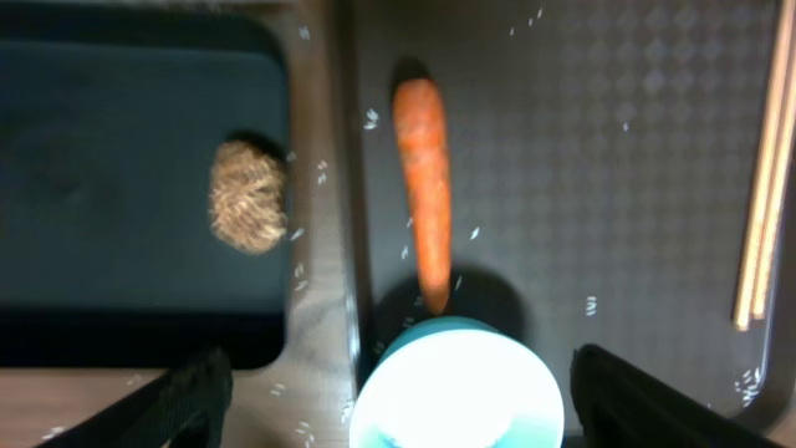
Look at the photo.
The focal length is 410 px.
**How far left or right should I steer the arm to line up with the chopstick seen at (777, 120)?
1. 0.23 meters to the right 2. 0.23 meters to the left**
1.

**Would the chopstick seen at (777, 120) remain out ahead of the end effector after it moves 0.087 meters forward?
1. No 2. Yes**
2.

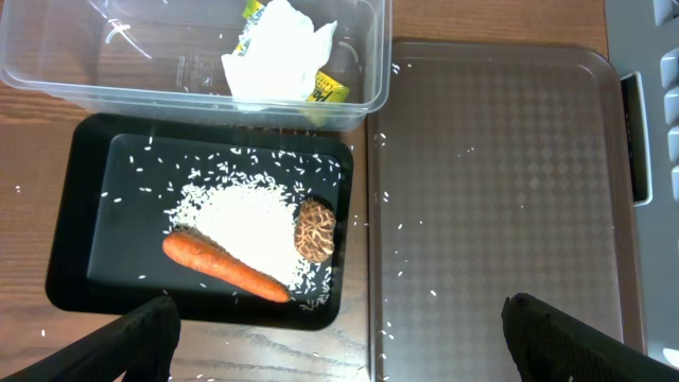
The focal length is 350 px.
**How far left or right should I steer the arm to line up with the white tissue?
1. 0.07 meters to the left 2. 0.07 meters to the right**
1.

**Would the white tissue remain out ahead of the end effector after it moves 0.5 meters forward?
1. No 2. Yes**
1.

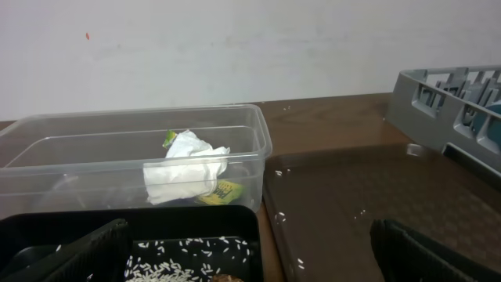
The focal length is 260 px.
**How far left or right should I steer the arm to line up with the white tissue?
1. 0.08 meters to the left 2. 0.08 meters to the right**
1.

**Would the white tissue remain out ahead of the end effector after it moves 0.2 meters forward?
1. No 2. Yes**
1.

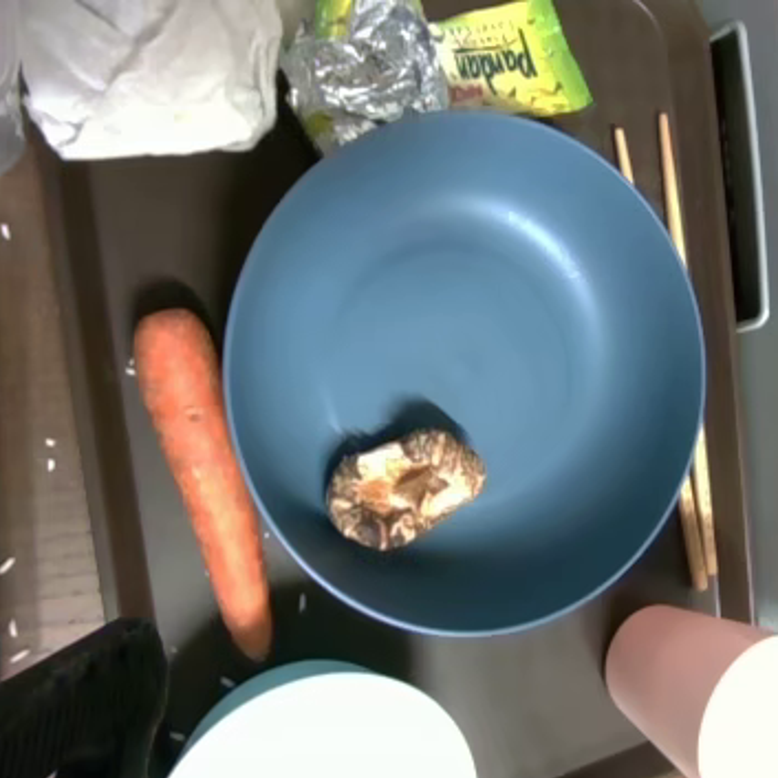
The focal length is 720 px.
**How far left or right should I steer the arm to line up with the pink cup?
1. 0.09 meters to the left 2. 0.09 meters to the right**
2.

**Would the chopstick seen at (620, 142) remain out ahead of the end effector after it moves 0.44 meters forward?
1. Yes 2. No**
2.

